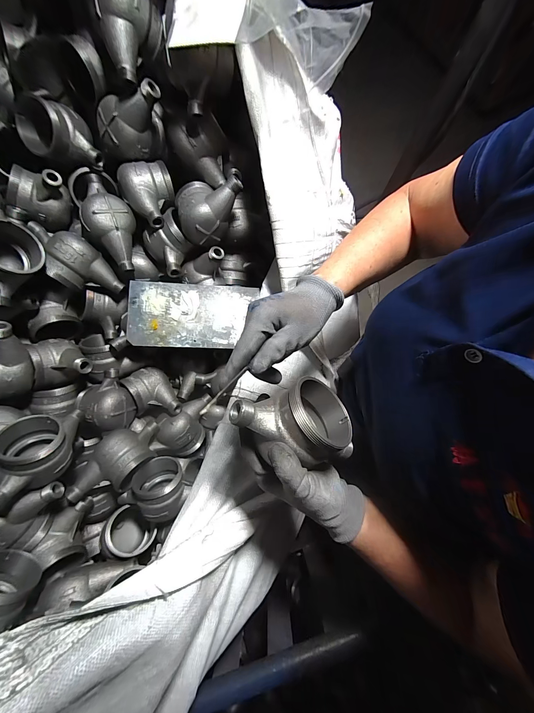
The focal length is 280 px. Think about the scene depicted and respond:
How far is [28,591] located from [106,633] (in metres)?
0.174

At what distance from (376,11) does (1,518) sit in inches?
55.84

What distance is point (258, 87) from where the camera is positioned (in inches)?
15.37

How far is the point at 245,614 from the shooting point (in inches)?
15.94

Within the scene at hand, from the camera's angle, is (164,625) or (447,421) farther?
(164,625)

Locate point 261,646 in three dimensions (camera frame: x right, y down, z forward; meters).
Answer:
(-0.015, 0.786, 0.753)

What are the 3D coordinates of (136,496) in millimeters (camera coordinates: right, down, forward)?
(-208, 222, 442)

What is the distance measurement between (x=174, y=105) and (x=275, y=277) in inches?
12.11

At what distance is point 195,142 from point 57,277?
1.012ft

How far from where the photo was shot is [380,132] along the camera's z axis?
4.298ft

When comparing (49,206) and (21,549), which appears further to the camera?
(49,206)

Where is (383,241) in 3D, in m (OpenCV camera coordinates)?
(0.137, -0.134, 0.325)

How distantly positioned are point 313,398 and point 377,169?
5.647 feet

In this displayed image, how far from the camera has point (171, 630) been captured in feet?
0.945

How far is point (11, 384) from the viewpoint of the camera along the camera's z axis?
1.391 feet

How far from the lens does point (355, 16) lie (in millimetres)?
309

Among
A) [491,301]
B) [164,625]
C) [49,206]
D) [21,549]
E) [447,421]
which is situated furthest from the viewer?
[49,206]

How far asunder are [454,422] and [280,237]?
0.358 m

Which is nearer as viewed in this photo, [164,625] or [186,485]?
[164,625]

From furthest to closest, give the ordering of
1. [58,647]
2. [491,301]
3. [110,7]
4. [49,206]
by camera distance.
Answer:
[49,206]
[110,7]
[58,647]
[491,301]

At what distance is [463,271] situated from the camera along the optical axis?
0.215 meters

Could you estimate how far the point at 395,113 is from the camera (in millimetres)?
1215

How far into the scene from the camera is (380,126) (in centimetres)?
127.1
